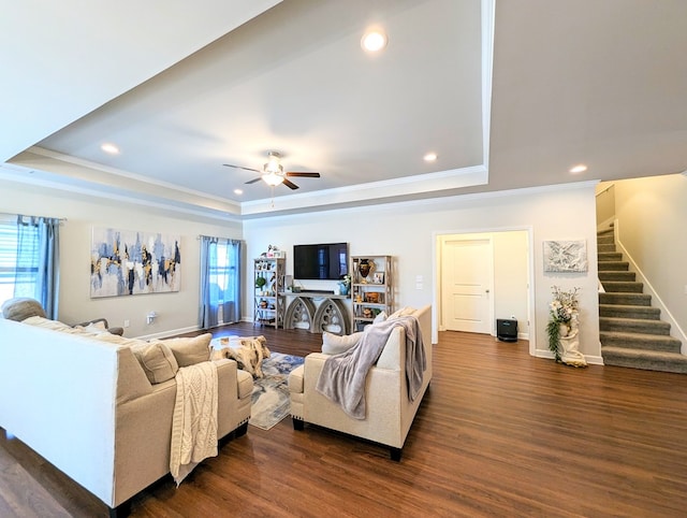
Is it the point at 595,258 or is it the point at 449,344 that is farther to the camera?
the point at 449,344

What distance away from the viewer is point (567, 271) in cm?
423

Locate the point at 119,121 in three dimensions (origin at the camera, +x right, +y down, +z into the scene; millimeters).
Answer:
(-2328, -1423, 2885)

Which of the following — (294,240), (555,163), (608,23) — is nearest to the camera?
(608,23)

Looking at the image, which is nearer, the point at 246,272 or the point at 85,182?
the point at 85,182

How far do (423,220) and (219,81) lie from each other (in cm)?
401

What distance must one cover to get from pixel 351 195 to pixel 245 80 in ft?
10.4

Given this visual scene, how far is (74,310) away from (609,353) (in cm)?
808

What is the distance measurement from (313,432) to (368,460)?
1.91ft

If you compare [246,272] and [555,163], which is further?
[246,272]

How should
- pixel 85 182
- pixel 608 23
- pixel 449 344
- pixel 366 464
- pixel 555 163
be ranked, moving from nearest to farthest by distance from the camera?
1. pixel 608 23
2. pixel 366 464
3. pixel 555 163
4. pixel 85 182
5. pixel 449 344

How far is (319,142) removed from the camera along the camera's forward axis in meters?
3.36

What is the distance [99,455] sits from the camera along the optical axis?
158 cm

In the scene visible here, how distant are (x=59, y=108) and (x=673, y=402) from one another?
251 inches

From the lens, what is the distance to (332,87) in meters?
2.35

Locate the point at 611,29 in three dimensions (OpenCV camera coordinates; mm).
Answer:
(1415, -1211, 1466)

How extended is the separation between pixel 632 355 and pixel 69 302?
8323 millimetres

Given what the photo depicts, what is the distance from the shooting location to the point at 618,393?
3.11 metres

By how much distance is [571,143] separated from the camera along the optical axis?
284 cm

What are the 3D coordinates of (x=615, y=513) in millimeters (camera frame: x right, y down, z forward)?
(1600, 1493, 1631)

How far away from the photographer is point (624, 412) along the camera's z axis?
2727 mm

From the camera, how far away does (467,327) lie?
619 centimetres

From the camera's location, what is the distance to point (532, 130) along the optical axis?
8.40 ft
